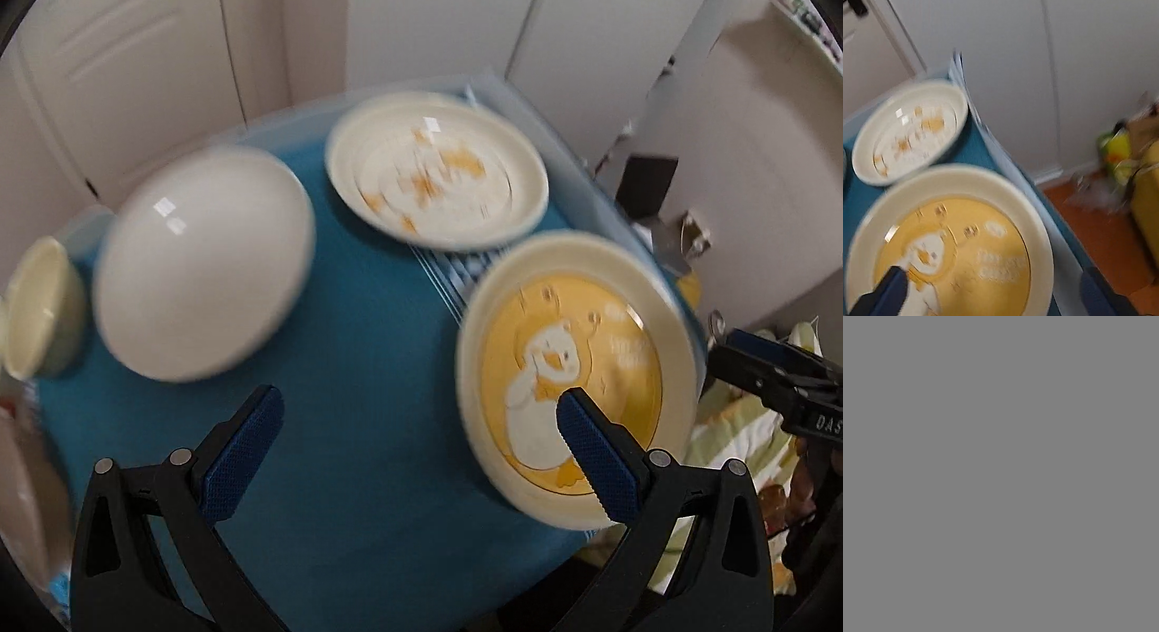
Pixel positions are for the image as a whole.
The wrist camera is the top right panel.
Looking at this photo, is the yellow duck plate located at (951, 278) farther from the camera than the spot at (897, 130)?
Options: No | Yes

No

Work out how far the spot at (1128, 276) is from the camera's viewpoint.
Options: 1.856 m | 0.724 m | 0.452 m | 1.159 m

0.724 m

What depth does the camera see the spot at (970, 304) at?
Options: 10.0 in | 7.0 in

7.0 in

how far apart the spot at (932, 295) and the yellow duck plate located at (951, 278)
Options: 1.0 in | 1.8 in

1.0 in

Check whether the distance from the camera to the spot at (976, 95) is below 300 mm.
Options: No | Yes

No

